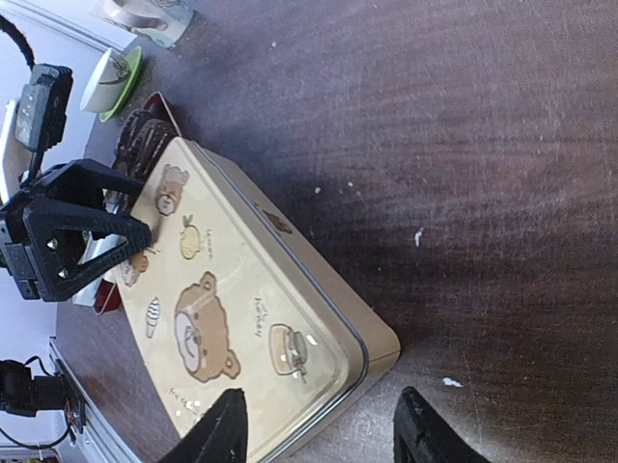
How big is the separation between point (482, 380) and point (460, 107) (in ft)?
0.424

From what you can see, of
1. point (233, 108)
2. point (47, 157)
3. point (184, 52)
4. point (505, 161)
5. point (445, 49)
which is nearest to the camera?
point (505, 161)

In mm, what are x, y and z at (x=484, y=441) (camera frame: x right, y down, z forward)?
(74, 92, 108)

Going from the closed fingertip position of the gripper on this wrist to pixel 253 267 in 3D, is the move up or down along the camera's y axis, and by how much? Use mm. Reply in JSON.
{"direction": "up", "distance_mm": 39}

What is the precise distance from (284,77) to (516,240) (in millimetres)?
193

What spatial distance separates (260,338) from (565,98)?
0.176 m

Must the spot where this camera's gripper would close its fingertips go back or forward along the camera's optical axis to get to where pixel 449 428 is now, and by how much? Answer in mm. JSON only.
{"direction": "back", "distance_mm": 28}

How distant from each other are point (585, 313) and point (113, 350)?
42.4 cm

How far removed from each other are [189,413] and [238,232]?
3.87 inches

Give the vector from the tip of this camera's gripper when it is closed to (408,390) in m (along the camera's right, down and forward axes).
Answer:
(0.026, -0.007, -0.006)

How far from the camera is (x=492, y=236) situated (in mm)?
128

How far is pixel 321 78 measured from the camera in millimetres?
206

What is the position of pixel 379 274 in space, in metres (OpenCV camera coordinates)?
(0.032, 0.022, 0.156)

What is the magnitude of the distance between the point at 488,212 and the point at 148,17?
1.466ft

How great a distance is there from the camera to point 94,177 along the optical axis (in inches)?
8.19

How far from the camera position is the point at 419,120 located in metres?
0.159

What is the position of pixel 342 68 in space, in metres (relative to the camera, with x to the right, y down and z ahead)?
(0.019, -0.105, 0.197)

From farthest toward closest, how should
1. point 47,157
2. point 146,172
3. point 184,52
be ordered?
point 47,157, point 184,52, point 146,172

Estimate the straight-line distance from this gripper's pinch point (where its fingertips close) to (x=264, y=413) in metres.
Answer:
0.039

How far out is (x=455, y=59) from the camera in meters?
0.151

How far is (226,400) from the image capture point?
0.082m

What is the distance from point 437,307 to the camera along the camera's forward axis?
0.136 meters

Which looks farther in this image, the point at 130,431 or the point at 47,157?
the point at 47,157

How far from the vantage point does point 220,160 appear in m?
0.202

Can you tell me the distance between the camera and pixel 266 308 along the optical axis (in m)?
0.127

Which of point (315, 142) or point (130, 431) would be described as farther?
point (130, 431)

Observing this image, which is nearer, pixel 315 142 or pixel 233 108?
pixel 315 142
